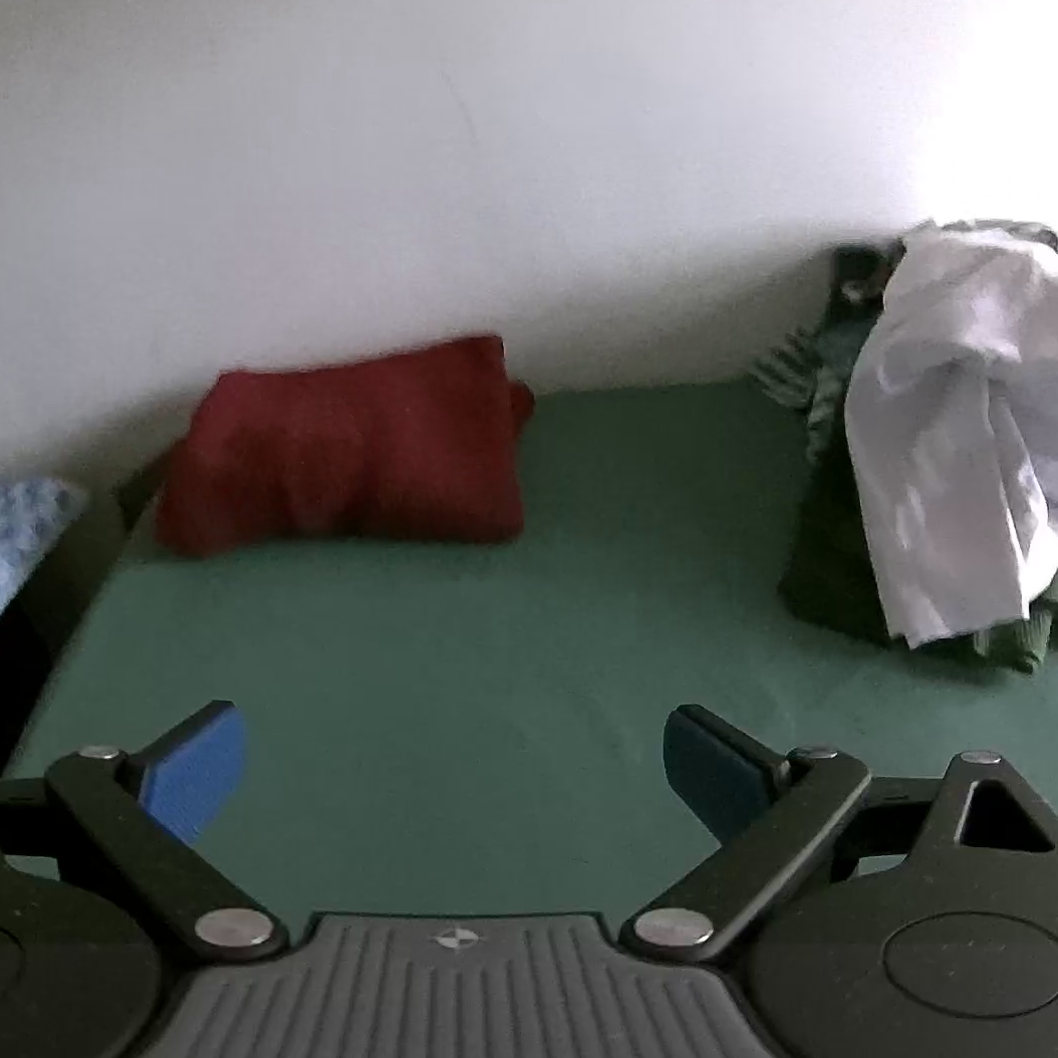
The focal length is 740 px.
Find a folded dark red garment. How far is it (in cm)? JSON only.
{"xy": [345, 453], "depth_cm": 45.5}
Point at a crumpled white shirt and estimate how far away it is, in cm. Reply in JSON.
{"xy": [981, 437], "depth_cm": 34.3}
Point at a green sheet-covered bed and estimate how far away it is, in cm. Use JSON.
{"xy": [560, 637], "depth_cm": 39.3}
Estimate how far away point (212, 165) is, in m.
0.519
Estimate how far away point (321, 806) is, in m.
0.316
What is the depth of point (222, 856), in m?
0.294
